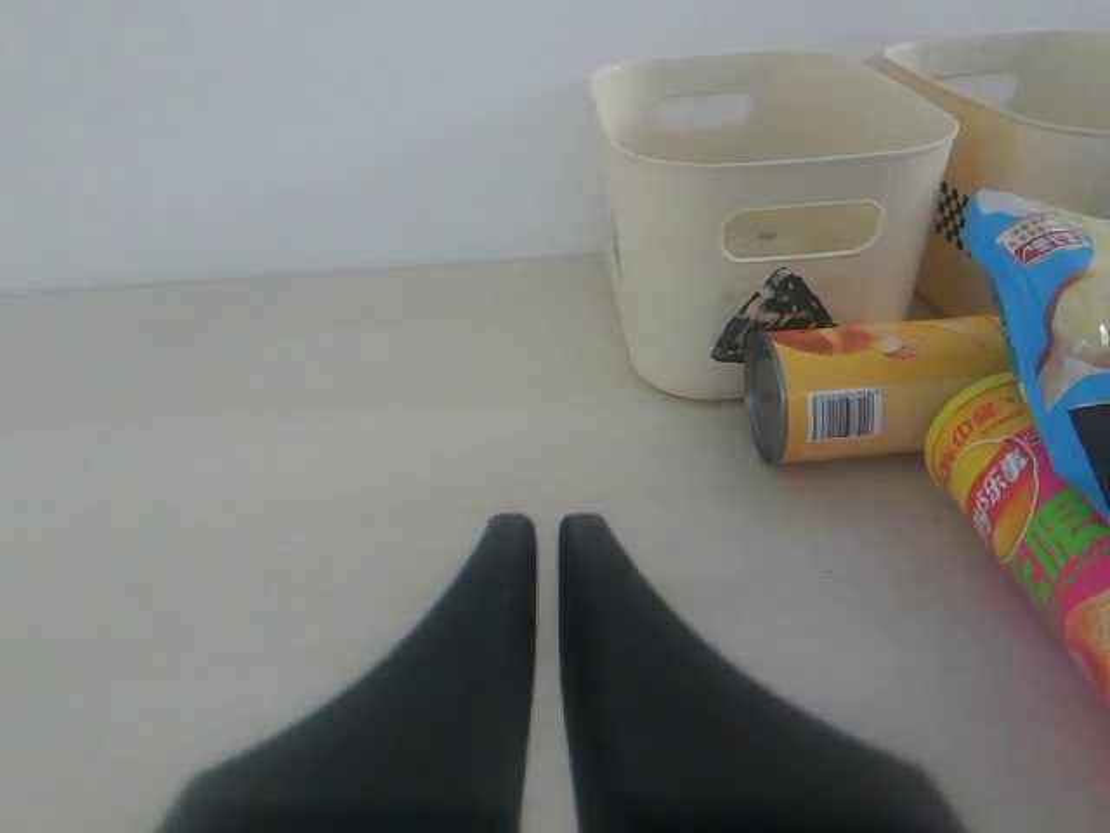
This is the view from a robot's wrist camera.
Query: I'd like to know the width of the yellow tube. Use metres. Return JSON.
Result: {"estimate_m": 0.063}
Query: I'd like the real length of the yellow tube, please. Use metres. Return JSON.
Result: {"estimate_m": 0.114}
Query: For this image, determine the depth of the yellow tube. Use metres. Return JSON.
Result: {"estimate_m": 0.404}
